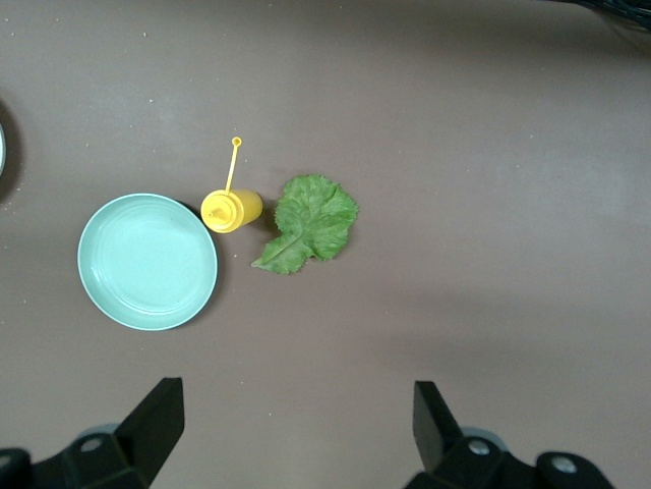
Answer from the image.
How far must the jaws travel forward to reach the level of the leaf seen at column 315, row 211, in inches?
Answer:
approximately 16.0 in
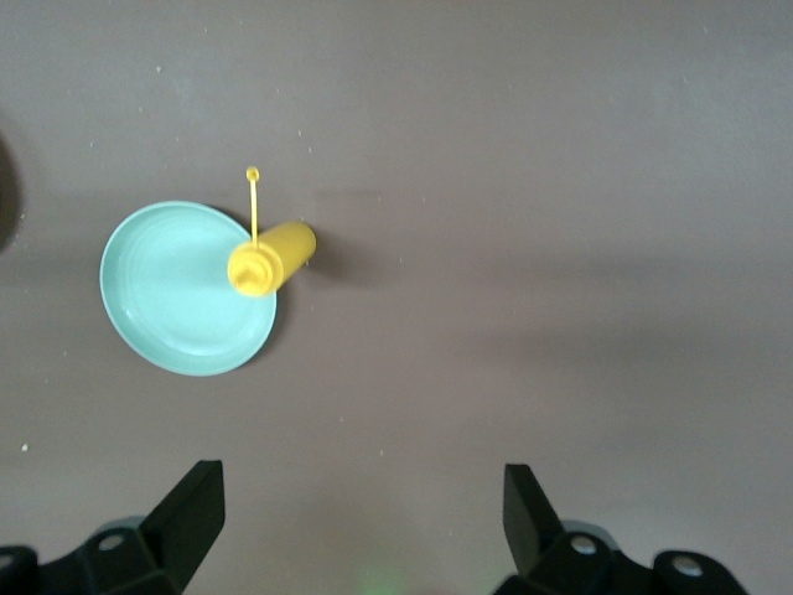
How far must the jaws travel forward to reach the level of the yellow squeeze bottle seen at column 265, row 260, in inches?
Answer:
approximately 9.1 in
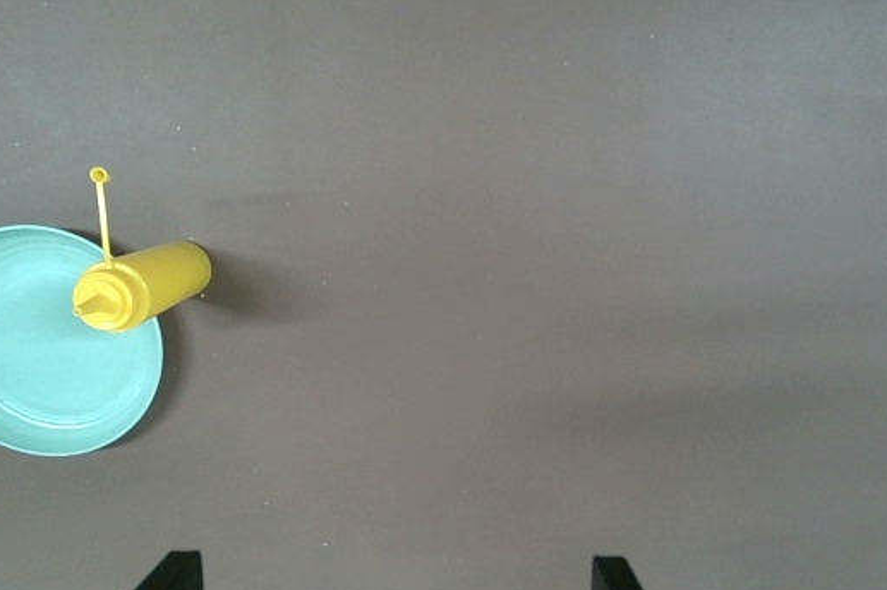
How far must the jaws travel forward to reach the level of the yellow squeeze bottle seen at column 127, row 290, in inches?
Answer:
approximately 10.5 in
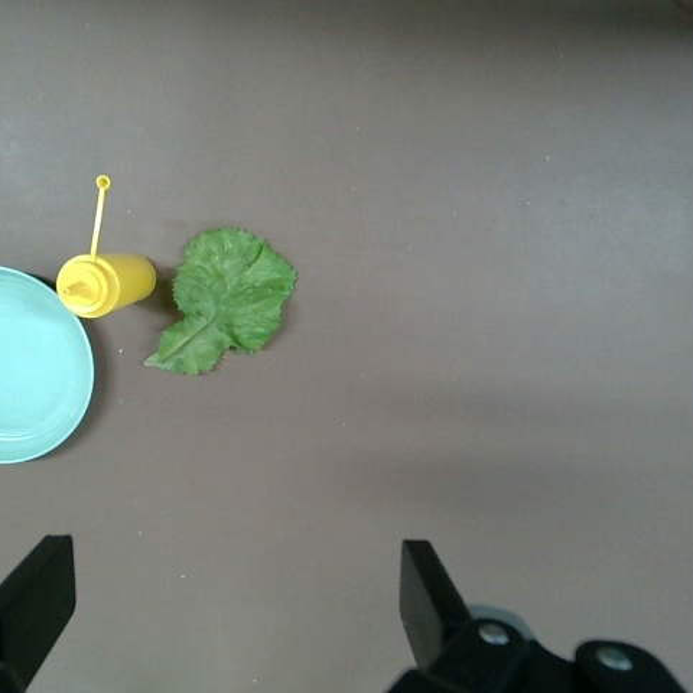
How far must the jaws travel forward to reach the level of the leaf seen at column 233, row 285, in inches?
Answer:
approximately 15.4 in
